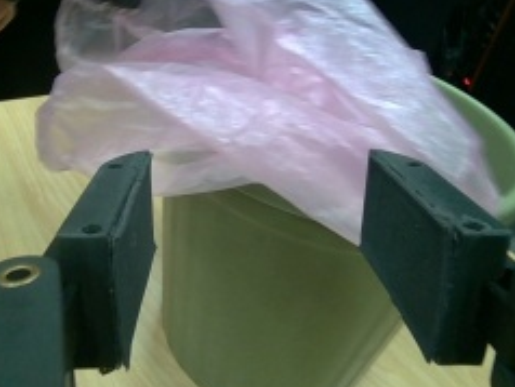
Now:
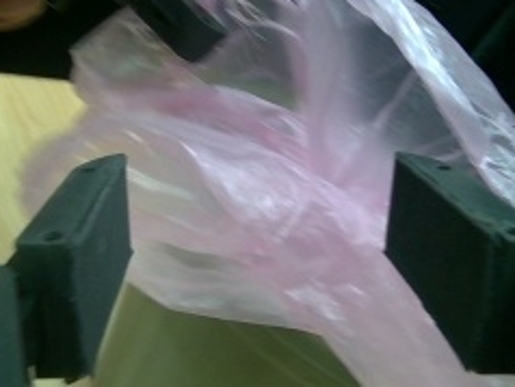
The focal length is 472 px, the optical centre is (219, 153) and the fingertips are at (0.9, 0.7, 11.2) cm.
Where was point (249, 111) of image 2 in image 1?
[199, 41]
